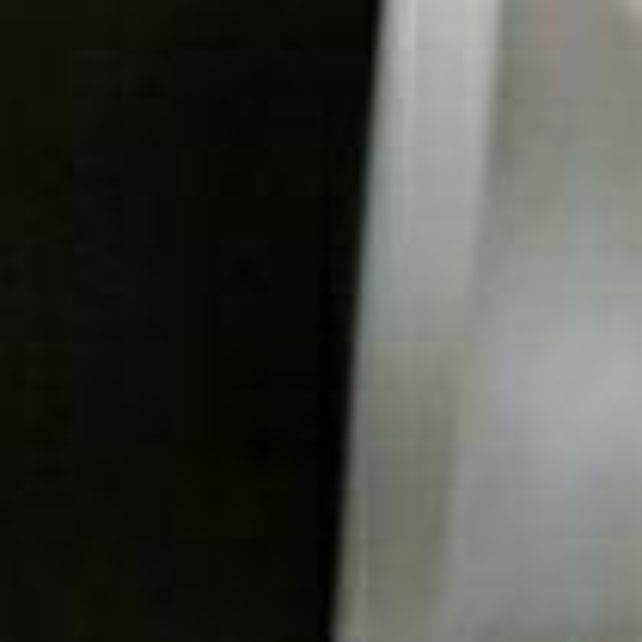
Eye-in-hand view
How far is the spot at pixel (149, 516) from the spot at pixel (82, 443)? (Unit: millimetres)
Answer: 7 millimeters
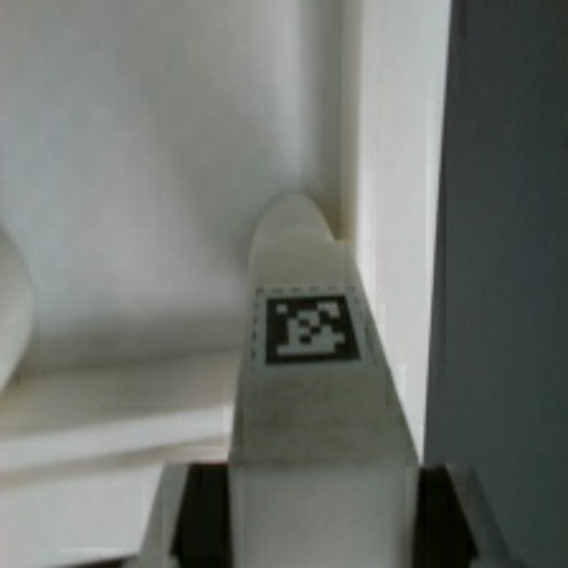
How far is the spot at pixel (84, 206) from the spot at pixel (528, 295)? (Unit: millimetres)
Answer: 180 millimeters
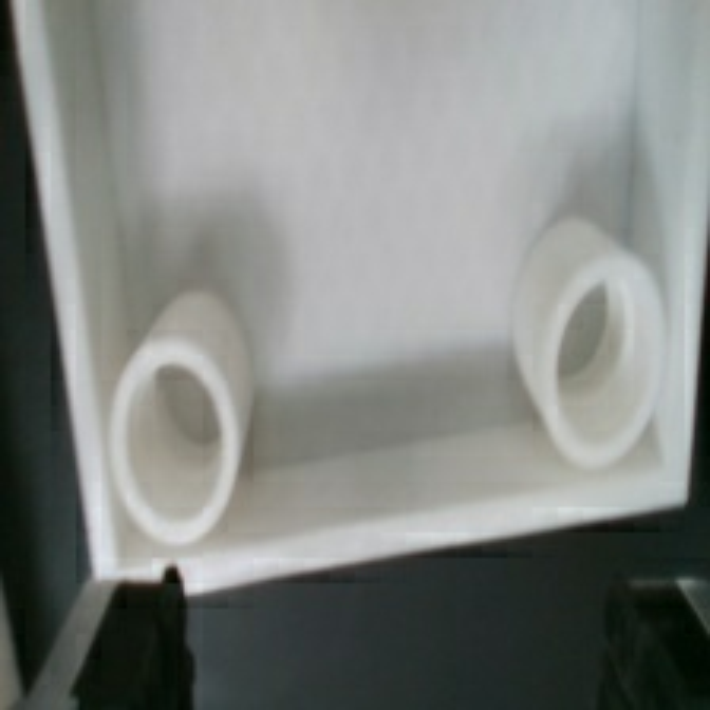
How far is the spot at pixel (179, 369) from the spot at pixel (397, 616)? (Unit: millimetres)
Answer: 89 millimeters
